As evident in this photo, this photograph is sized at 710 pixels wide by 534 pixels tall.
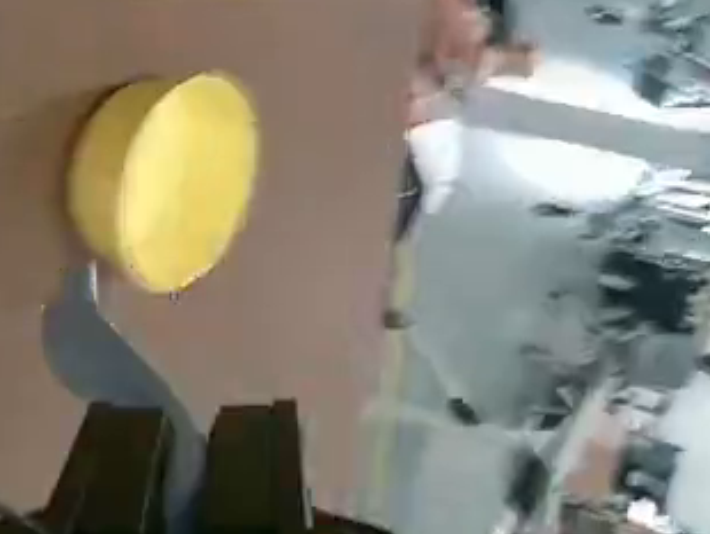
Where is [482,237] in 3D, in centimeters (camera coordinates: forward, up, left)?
(446.1, 15.4, -61.1)

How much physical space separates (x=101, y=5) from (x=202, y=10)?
0.088 meters

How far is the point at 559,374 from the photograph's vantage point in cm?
608.3

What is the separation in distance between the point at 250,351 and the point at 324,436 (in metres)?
0.214

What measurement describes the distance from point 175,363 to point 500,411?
17.422ft

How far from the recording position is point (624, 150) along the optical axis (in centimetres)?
238.6

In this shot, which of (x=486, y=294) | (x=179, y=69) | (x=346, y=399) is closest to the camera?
(x=179, y=69)

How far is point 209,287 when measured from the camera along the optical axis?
608mm

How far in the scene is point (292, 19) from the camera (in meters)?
0.600

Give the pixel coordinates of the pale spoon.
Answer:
(113, 351)

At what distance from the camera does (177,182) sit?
505 mm

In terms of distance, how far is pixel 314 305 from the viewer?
772 millimetres

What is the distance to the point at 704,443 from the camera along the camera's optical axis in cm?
673.7

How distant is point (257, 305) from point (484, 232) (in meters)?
3.868

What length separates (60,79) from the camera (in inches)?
16.63

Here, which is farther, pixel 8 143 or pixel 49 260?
pixel 49 260

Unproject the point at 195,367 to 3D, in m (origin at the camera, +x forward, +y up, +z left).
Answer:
(0.623, -0.070, 0.112)

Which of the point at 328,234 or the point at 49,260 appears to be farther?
the point at 328,234
